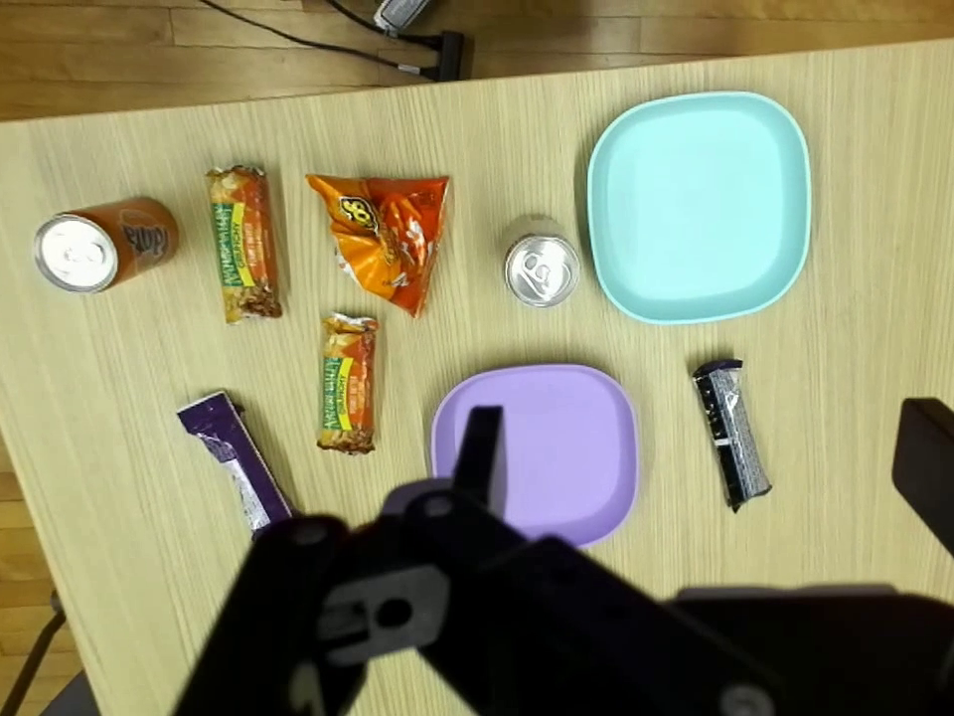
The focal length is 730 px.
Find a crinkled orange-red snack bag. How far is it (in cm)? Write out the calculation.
Pixel: (384, 240)
Edge pixels: (374, 295), (377, 177)
Apparent span = sqrt((377 - 374)**2 + (295 - 177)**2) = 118 px
Physical span ~ 9.1 cm
Depth = focal length * physical span / apparent span = 730 * 9.1 / 118 = 56.3 cm
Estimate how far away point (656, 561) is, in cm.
73.5
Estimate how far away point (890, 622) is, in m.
0.093
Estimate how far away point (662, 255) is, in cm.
63.8
